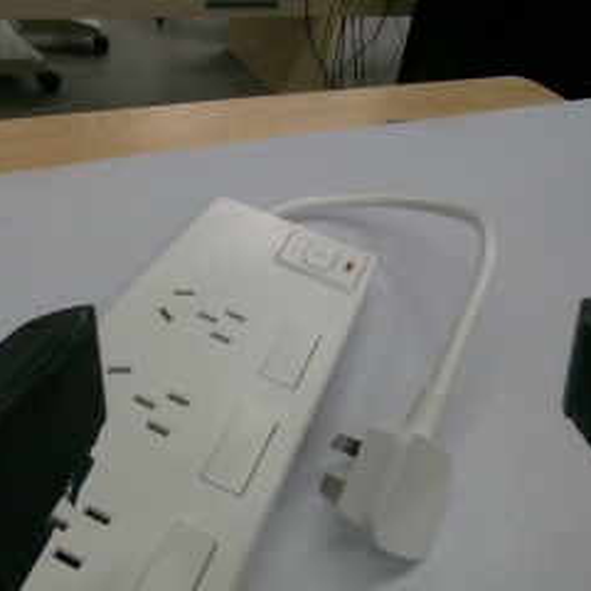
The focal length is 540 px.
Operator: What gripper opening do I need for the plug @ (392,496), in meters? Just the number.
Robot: 0.042
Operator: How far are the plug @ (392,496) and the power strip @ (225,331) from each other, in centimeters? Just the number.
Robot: 8.5
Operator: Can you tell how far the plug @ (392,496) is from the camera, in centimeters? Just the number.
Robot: 15.7
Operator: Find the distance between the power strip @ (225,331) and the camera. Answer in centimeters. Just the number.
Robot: 20.4
